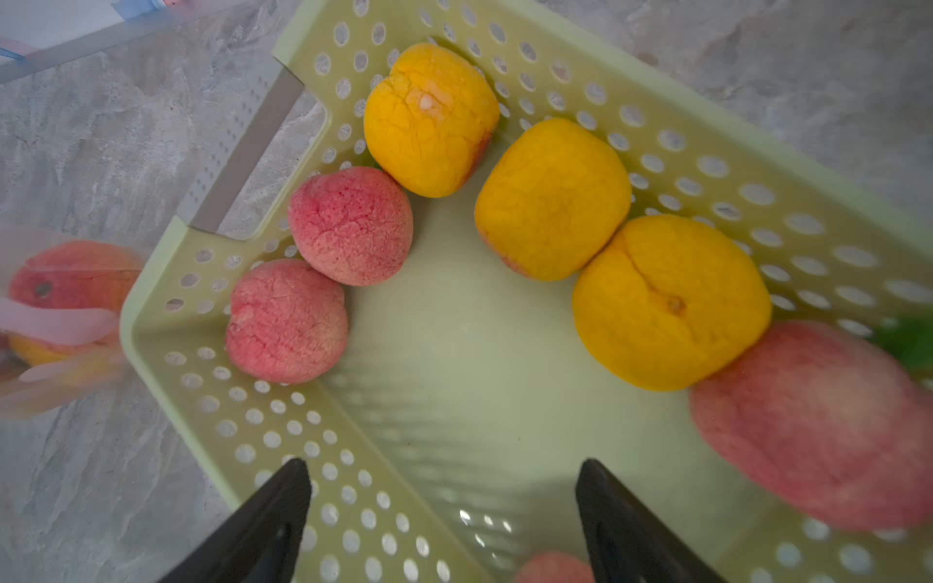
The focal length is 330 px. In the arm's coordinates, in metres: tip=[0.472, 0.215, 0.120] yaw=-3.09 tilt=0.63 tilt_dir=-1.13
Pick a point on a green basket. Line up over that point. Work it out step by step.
Green basket: at (202, 403)
Spot straight below the gripper: (494, 401)
Offset right in the picture ≈ -0.135 m
Offset up in the picture ≈ 0.005 m
Picture right, in the arm's axes = (cos(yaw), sin(yaw)) = (cos(-3.09), sin(-3.09)) = (-0.999, -0.052)
Picture up, in the arm's axes = (-sin(yaw), cos(yaw)) = (0.052, -0.999)
Move = offset right × picture right + offset up × picture up = -0.135 × (-0.999, -0.052) + 0.005 × (0.052, -0.999) = (0.135, 0.002) m
New position = tip + move = (0.472, 0.215) + (0.135, 0.002) = (0.607, 0.217) m
Distance to move = √(0.135² + 0.002²) = 0.135 m
Already lined up (within 0.02 m)? 0.135 ≥ 0.02, so no
